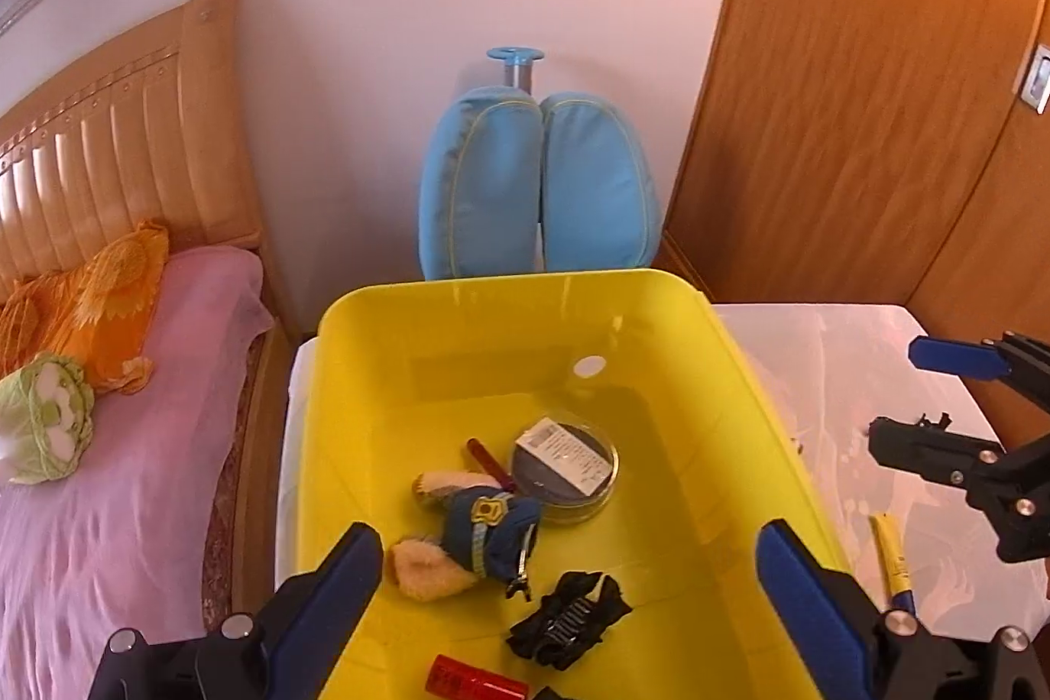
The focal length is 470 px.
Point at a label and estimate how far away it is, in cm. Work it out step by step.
Location: (548, 439)
Edges: (531, 428), (603, 483)
Apparent span = √((603 - 531)² + (483 - 428)²) = 91 px
Physical span ≈ 6.1 cm
Distance from the camera = focal length × physical span / apparent span = 470 × 6.1 / 91 = 31.5 cm
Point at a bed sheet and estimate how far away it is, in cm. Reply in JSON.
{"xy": [832, 367], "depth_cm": 44.5}
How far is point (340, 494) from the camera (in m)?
0.22
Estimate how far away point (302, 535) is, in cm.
15.8
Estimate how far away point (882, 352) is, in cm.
47.9
